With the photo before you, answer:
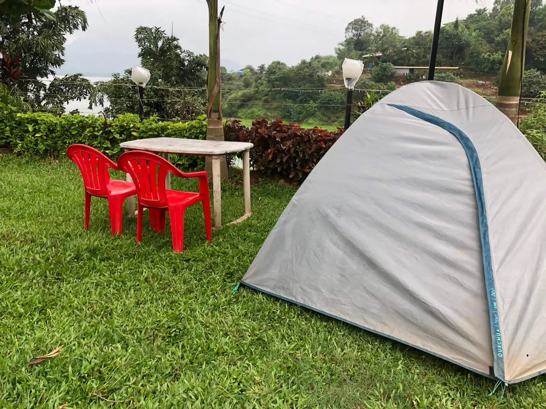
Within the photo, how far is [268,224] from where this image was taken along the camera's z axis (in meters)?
3.97

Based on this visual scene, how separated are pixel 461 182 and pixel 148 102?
12.1 metres

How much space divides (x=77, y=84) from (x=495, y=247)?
13.2 m

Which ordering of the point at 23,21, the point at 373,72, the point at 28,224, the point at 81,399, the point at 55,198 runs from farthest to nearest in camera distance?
1. the point at 373,72
2. the point at 23,21
3. the point at 55,198
4. the point at 28,224
5. the point at 81,399

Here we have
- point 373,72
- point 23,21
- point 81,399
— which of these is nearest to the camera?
point 81,399

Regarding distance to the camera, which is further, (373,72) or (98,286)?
(373,72)

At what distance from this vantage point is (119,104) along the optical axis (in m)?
12.7

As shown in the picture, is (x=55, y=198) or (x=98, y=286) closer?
(x=98, y=286)

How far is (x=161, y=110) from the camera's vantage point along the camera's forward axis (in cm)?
1288

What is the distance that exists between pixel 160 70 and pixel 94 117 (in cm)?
781

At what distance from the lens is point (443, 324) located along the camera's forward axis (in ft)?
6.23

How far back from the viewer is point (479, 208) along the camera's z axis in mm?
2002

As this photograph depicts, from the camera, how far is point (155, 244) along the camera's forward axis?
3.31 metres

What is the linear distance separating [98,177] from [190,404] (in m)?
2.28

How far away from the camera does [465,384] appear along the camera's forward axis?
180 centimetres

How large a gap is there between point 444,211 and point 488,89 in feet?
46.9

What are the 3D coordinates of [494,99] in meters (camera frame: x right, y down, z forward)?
(2.30, -1.09, 3.93)

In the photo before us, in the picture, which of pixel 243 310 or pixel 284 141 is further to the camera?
pixel 284 141

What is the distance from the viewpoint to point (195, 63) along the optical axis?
14078 mm

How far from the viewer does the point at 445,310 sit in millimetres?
1900

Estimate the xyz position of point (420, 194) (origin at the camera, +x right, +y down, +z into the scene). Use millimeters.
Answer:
(849, -58, 2184)

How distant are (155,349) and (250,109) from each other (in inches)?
564

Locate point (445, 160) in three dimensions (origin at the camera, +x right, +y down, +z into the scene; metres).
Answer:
(1.00, -0.26, 2.21)
